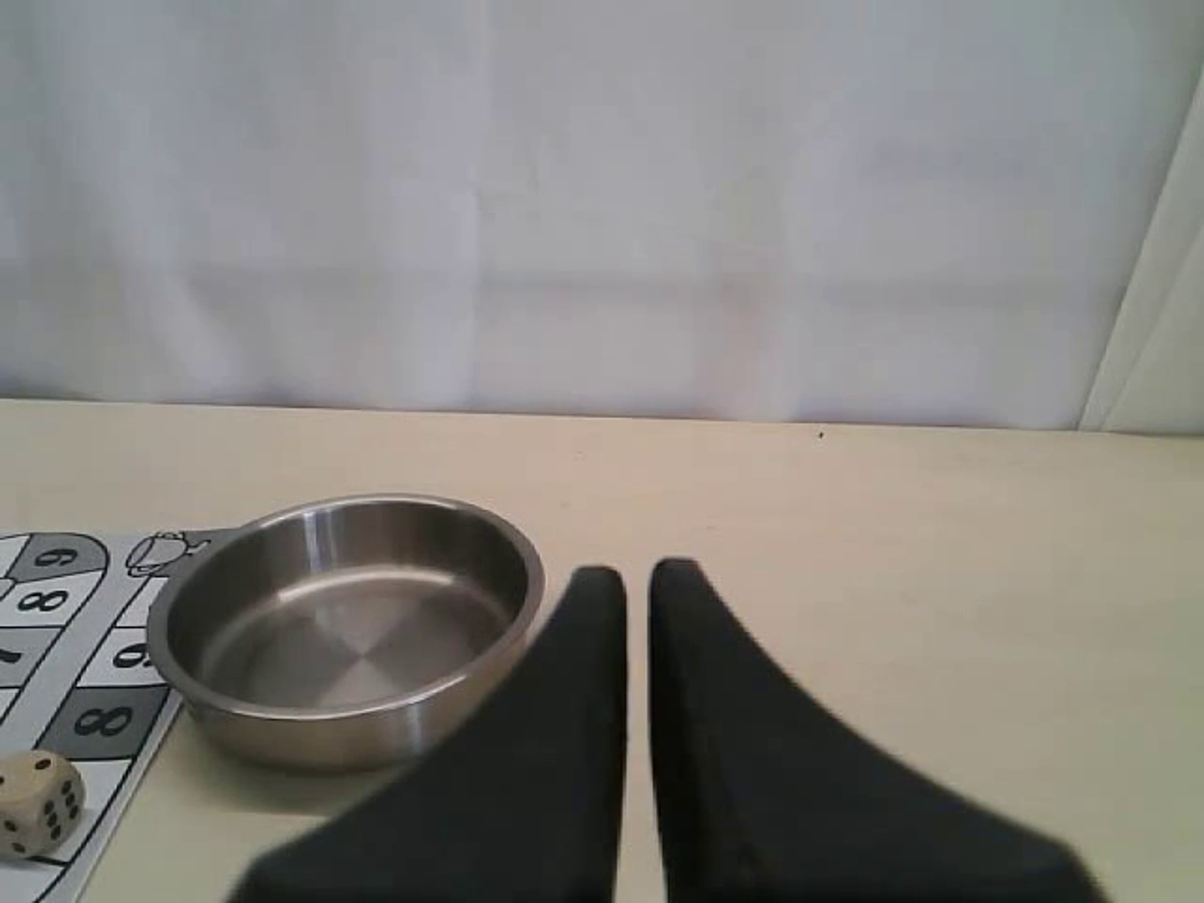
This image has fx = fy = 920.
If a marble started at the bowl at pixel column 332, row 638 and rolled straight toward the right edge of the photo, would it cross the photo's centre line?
yes

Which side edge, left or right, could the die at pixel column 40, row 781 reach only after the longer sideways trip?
right

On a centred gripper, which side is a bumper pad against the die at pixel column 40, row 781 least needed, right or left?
right

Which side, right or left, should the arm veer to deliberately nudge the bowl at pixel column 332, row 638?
left

